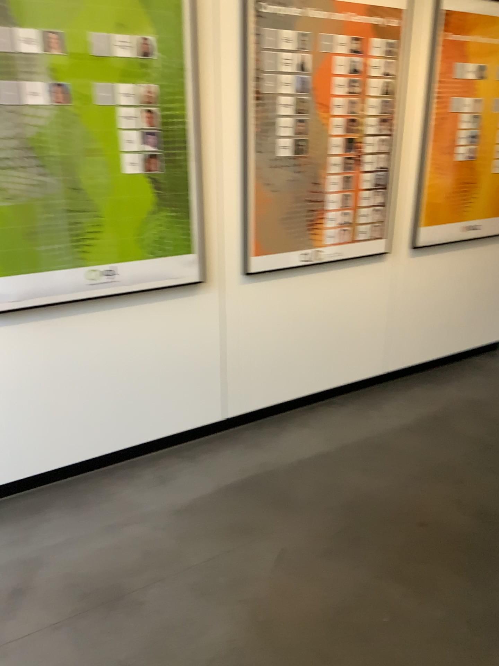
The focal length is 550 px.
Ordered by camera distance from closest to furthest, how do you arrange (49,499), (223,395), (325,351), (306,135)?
(49,499)
(306,135)
(223,395)
(325,351)

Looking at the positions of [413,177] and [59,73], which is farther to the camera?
[413,177]

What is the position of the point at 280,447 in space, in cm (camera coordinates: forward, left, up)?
(280, -16, -62)

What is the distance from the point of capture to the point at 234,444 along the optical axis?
9.24ft

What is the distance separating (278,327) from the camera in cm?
289

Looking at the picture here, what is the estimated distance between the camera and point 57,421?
2438mm

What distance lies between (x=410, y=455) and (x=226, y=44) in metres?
2.05

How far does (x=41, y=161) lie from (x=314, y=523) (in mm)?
1769

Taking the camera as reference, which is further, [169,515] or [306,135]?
[306,135]

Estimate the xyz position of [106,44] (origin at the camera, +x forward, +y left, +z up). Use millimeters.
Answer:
(2043, 523, 1037)

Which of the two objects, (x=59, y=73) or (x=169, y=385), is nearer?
(x=59, y=73)

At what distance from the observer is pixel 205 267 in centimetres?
257

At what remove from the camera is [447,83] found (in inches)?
115

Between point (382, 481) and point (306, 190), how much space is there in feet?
4.64

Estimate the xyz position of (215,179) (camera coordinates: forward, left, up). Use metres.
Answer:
(2.46, 0.15, 0.65)

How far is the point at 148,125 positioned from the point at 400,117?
1.38m

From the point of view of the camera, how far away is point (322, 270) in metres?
2.92

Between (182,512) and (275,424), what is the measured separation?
84cm

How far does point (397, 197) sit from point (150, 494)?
1.98 meters

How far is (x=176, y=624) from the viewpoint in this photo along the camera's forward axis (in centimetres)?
181

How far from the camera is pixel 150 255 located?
239cm

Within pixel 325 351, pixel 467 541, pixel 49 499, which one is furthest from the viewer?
pixel 325 351

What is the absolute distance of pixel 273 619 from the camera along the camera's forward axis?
1820mm
